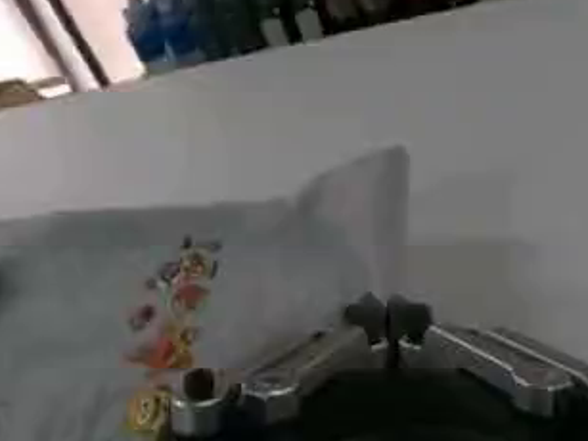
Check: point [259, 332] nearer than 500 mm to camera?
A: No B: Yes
B

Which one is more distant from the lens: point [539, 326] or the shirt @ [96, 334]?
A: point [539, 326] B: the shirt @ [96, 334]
B

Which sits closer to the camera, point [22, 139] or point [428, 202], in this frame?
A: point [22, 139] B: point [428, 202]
B

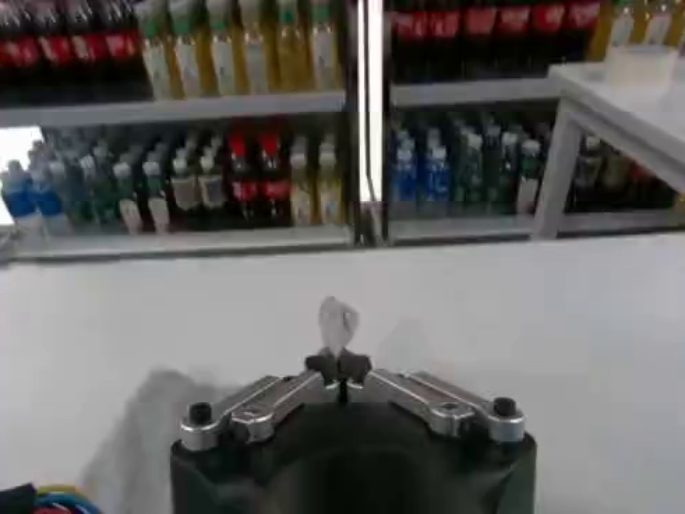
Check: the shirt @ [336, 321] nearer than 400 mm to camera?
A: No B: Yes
B

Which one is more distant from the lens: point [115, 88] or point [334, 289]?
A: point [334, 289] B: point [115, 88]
B

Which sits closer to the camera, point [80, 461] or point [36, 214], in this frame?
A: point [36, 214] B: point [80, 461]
B

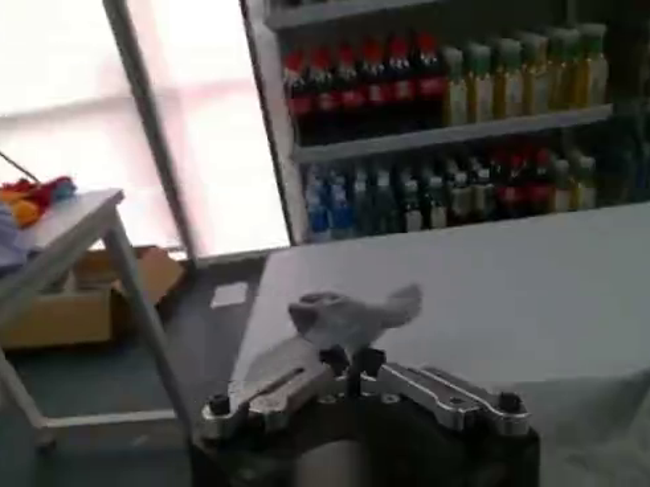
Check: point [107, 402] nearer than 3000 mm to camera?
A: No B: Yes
B

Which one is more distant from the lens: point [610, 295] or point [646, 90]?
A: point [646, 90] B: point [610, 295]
A

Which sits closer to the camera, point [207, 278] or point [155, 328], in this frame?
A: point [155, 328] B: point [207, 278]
A

